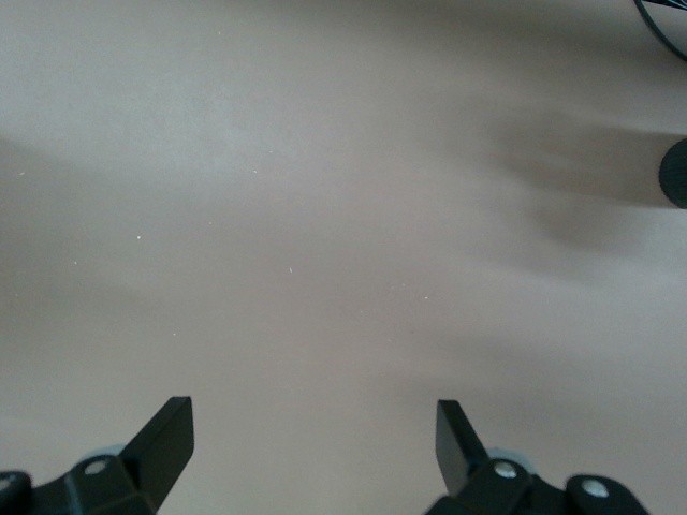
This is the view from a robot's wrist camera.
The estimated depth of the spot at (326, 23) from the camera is 0.542 metres.
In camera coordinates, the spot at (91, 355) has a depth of 0.606 metres.
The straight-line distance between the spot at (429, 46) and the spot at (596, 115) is 0.235 metres.
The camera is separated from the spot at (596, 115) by 0.536 metres.
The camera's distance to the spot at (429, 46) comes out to 0.538 metres.
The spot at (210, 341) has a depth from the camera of 0.595 metres.
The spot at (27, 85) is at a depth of 0.569 metres.
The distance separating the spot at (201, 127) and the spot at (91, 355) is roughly 0.370 metres.
